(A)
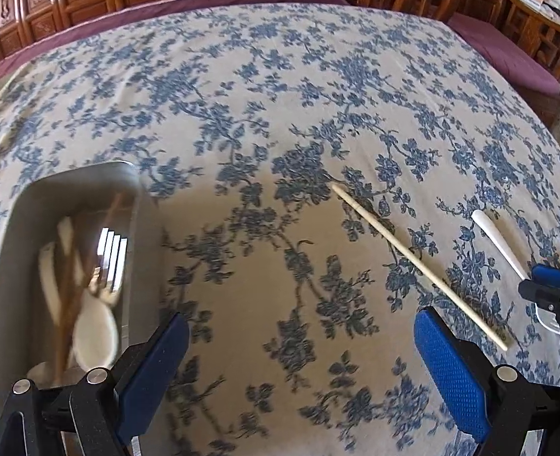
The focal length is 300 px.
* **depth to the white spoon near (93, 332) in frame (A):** 150 mm
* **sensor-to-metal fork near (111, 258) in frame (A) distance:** 178 mm
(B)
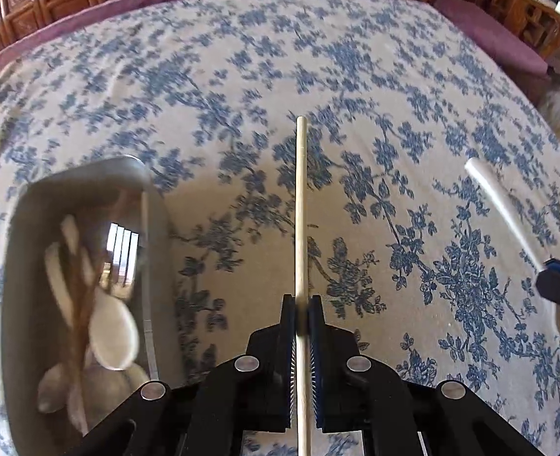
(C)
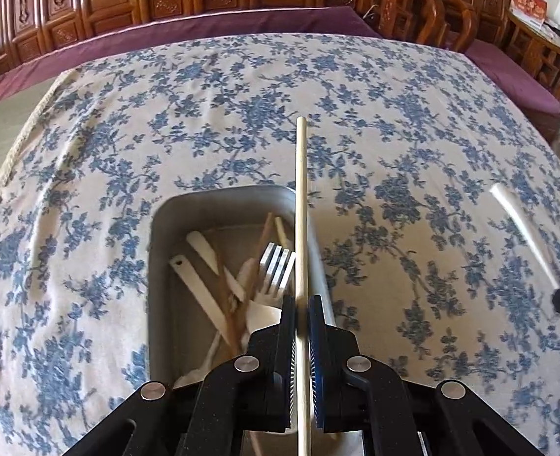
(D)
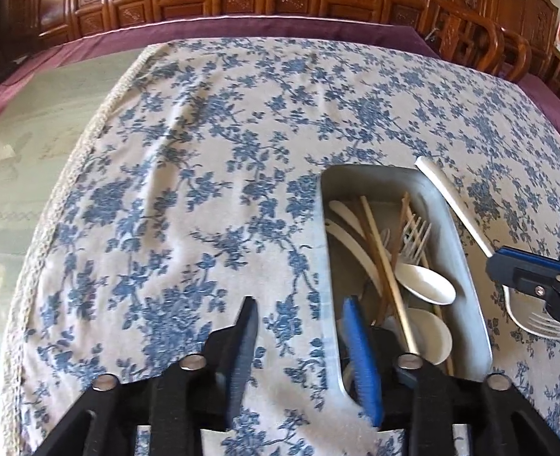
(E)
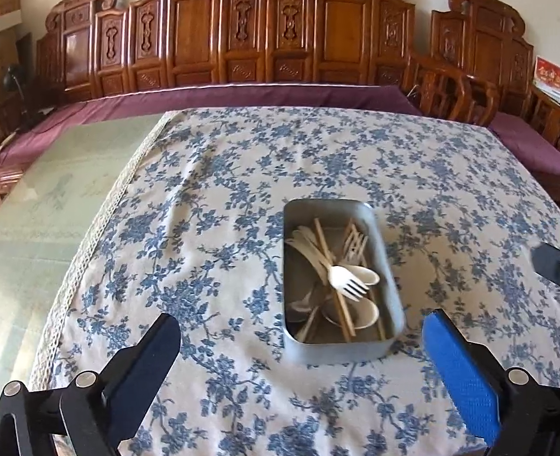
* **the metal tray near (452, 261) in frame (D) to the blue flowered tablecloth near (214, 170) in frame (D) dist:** 268 mm
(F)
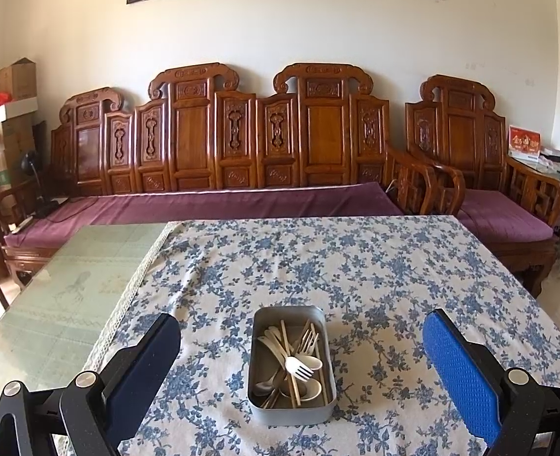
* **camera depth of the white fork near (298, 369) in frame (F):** 419 mm
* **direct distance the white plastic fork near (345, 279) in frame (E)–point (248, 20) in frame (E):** 1338 mm
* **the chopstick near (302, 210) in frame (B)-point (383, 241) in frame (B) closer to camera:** The chopstick near (302, 210) in frame (B)
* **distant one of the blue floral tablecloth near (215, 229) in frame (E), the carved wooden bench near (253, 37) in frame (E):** The carved wooden bench
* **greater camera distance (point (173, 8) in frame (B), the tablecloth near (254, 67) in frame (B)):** Point (173, 8) in frame (B)
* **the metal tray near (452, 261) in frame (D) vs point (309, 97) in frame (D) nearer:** The metal tray near (452, 261) in frame (D)
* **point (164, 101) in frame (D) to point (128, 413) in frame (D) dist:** 453 mm
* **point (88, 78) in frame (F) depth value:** 1451 mm
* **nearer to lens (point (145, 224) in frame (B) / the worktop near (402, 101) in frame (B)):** Point (145, 224) in frame (B)
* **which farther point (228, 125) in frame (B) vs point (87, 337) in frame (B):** Point (228, 125) in frame (B)
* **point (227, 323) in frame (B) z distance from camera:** 192 mm
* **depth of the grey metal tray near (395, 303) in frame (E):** 303 mm
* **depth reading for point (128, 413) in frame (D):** 68 mm
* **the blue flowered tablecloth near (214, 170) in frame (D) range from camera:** 338 mm
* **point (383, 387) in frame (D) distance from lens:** 74 mm
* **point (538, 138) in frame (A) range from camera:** 311 mm
